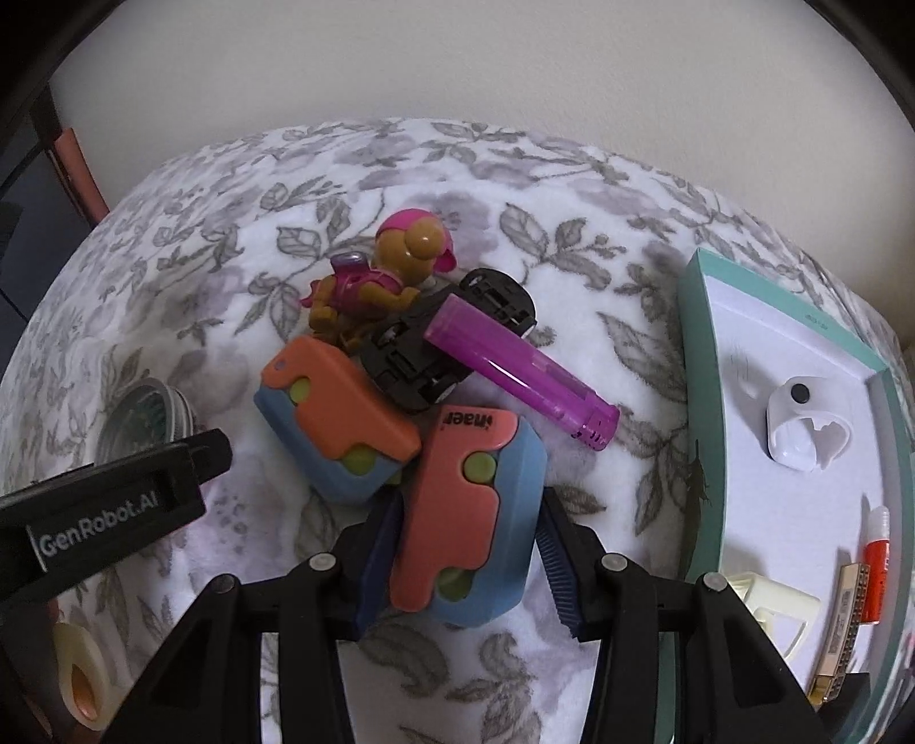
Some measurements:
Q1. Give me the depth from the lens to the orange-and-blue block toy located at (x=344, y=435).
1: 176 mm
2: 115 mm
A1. 2: 115 mm

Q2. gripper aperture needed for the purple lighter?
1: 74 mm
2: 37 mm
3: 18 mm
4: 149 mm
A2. 3: 18 mm

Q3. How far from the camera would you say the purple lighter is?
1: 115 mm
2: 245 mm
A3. 1: 115 mm

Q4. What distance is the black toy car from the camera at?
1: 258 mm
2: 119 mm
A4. 2: 119 mm

